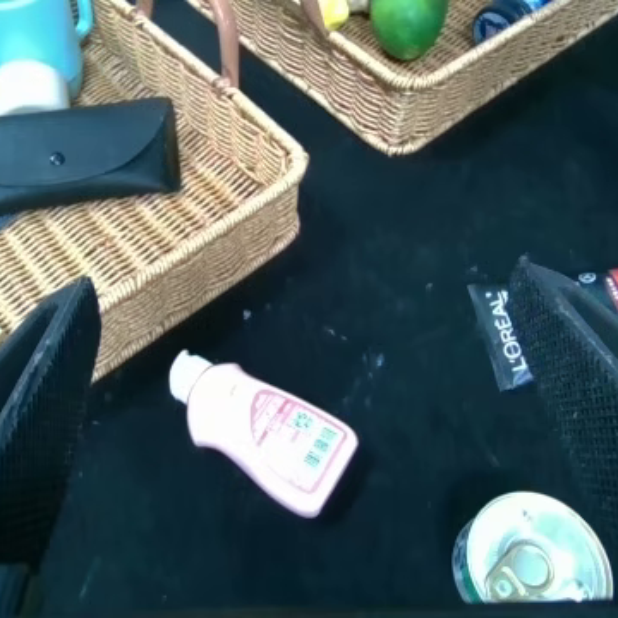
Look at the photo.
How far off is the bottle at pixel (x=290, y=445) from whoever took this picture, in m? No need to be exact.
Looks like 0.29 m.

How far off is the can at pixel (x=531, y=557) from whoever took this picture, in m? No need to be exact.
Looks like 0.26 m.

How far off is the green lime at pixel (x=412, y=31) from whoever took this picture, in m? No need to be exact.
Looks like 0.45 m.

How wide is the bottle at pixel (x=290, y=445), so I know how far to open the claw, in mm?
Somewhere near 44 mm.

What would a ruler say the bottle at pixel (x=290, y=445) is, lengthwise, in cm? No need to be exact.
About 11 cm.

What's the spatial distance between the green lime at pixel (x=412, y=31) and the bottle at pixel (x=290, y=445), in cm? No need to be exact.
Approximately 36 cm.

